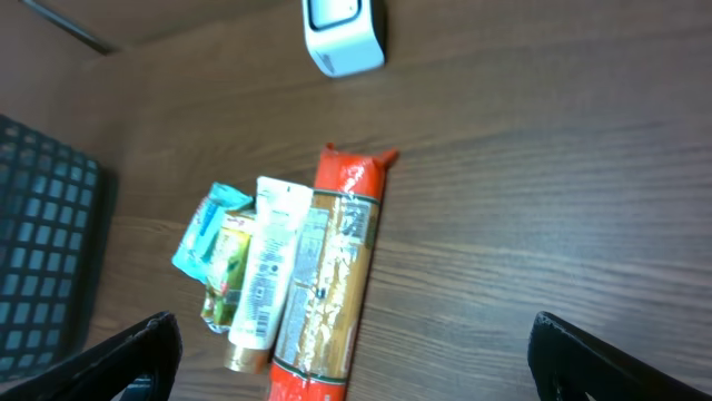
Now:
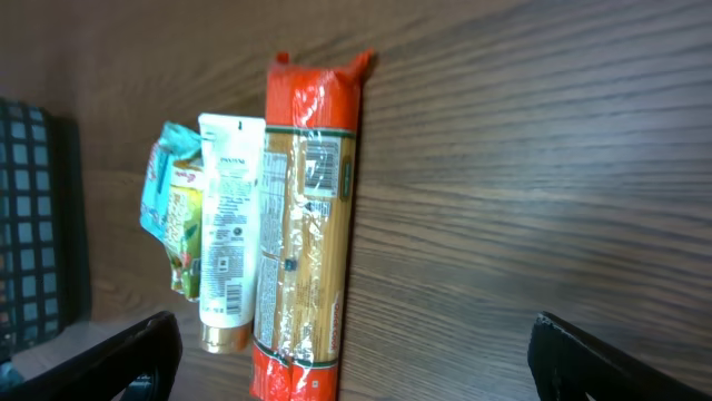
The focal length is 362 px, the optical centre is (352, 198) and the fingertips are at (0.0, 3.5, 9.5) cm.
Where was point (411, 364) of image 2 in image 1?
[408, 382]
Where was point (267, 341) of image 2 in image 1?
[290, 358]
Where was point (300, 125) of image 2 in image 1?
[343, 190]
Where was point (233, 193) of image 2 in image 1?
[277, 237]
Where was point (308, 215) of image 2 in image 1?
[340, 255]
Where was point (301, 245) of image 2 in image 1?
[331, 278]
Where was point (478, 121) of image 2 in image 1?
[467, 202]
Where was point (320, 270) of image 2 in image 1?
[344, 298]
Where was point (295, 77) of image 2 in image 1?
[342, 158]
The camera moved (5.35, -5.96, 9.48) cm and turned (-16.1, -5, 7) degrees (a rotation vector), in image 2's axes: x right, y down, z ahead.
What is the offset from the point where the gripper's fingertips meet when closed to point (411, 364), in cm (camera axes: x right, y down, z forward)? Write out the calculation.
Match in image 1: (408, 382)
Lens distortion: small
With the camera's turn undone = (408, 382) rotated by (16.1, 5, -7) degrees = (449, 261)
Shift in y = 261 − 364 = -103 px
Pixels from centre = 261 − 198 = 63 px
Depth = (focal length × move down − pixels from centre × move ahead) ÷ shift = (362 × (-5.96) − 63 × 9.48) ÷ (-103) = (-2157.52 − 597.24) ÷ (-103) = -2754.76 ÷ (-103) = 26.7 cm
Right of the camera = (x − centre x) × depth ÷ focal length = (411 − 352) × 26.7 ÷ 362 = 4.4 cm
Down from the camera = (y − centre y) × depth ÷ focal length = (364 − 198) × 26.7 ÷ 362 = 12.2 cm
From the fingertips = (right, down, depth) − fingertips = (4.4, 12.2, 26.7) − (0.0, 3.5, 9.5) = (4.4, 8.7, 17.2) cm
Between the fingers? no
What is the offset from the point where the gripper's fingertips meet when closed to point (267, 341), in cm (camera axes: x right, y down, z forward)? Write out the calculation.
Match in image 1: (290, 358)
Lens distortion: small
With the camera's turn undone = (290, 358) rotated by (16.1, 5, -7) degrees = (338, 250)
Shift in y = 250 − 341 = -91 px
Pixels from centre = 250 − 198 = 52 px
Depth = (focal length × move down − pixels from centre × move ahead) ÷ shift = (362 × (-5.96) − 52 × 9.48) ÷ (-91) = (-2157.52 − 492.96) ÷ (-91) = -2650.48 ÷ (-91) = 29.1 cm
Right of the camera = (x − centre x) × depth ÷ focal length = (267 − 352) × 29.1 ÷ 362 = -6.8 cm
Down from the camera = (y − centre y) × depth ÷ focal length = (341 − 198) × 29.1 ÷ 362 = 11.5 cm
From the fingertips = (right, down, depth) − fingertips = (-6.8, 11.5, 29.1) − (0.0, 3.5, 9.5) = (-6.8, 8.0, 19.6) cm
Between the fingers? no
